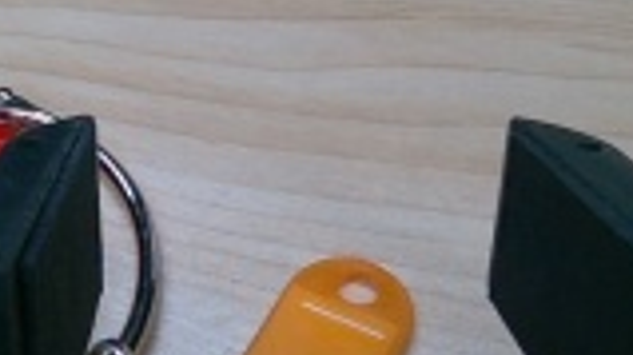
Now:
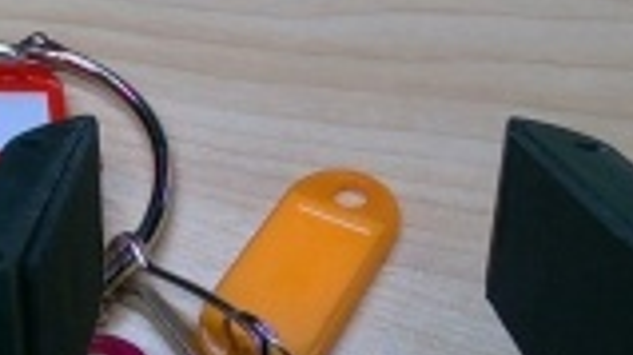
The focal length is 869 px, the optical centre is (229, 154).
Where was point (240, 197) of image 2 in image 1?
[236, 288]
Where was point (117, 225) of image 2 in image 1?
[101, 322]
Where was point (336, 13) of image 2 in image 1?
[332, 66]
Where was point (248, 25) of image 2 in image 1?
[237, 79]
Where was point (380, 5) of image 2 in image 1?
[379, 58]
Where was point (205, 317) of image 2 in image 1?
out of view
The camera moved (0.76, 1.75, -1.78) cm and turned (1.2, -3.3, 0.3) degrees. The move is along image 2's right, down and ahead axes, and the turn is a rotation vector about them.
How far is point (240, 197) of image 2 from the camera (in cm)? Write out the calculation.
Same point in image 1: (236, 288)
Lens distortion: small
Corrected for the turn = (236, 288) rotated by (-1.2, 3.3, -0.3) degrees = (287, 307)
Shift in y = 307 − 197 = 110 px
Pixels from centre = 307 − 154 = 153 px
Depth = (focal length × move down − pixels from centre × move ahead) / shift = (869 × 1.75 − 153 × (-1.78)) / 110 = (1520.75 − (-272.34)) / 110 = 1793.09 / 110 = 16.3 cm
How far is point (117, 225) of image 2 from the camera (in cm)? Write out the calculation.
Same point in image 1: (101, 322)
Lens distortion: small
Corrected for the turn = (101, 322) rotated by (-1.2, 3.3, -0.3) degrees = (152, 340)
Shift in y = 340 − 225 = 115 px
Pixels from centre = 340 − 154 = 186 px
Depth = (focal length × move down − pixels from centre × move ahead) / shift = (869 × 1.75 − 186 × (-1.78)) / 115 = (1520.75 − (-331.08)) / 115 = 1851.83 / 115 = 16.1 cm
